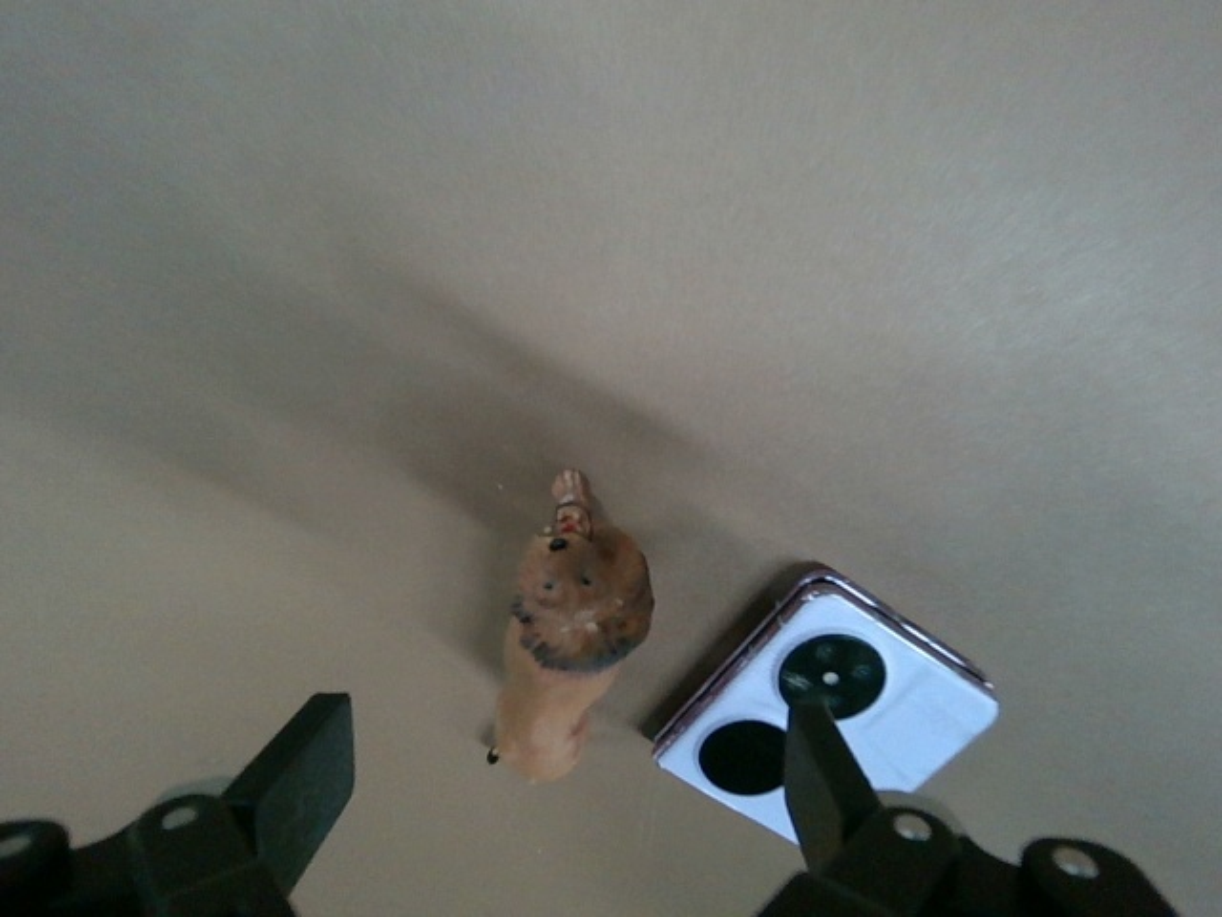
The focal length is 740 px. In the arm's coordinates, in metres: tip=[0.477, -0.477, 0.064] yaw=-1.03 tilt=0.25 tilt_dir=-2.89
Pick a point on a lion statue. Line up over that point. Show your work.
Lion statue: pixel (564, 650)
Spot straight below the gripper: (580, 693)
Gap right in the picture ≈ 0.000 m
Gap up in the picture ≈ 0.025 m
Picture right, in the arm's axes = (cos(yaw), sin(yaw)) = (cos(-1.03), sin(-1.03)) = (0.515, -0.857)
Picture up, in the arm's axes = (-sin(yaw), cos(yaw)) = (0.857, 0.515)
Move = gap right × picture right + gap up × picture up = 0.000 × (0.515, -0.857) + 0.025 × (0.857, 0.515) = (0.021, 0.013) m
Target = tip + move = (0.477, -0.477) + (0.021, 0.013) = (0.498, -0.464) m
Length of the move = √(0.021² + 0.013²) = 0.025 m
Already lined up (within 0.02 m)? 0.025 ≥ 0.02, so no
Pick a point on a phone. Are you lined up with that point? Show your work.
Phone: pixel (902, 711)
Spot straight below the gripper: (580, 693)
Gap right in the picture ≈ 0.093 m
Gap up in the picture ≈ -0.034 m
Picture right, in the arm's axes = (cos(yaw), sin(yaw)) = (cos(-1.03), sin(-1.03)) = (0.515, -0.857)
Picture up, in the arm's axes = (-sin(yaw), cos(yaw)) = (0.857, 0.515)
Move = gap right × picture right + gap up × picture up = 0.093 × (0.515, -0.857) + (-0.034) × (0.857, 0.515) = (0.019, -0.097) m
Target = tip + move = (0.477, -0.477) + (0.019, -0.097) = (0.496, -0.574) m
Length of the move = √(0.019² + (-0.097)²) = 0.099 m
Lined up (within 0.02 m)? 0.099 ≥ 0.02, so no
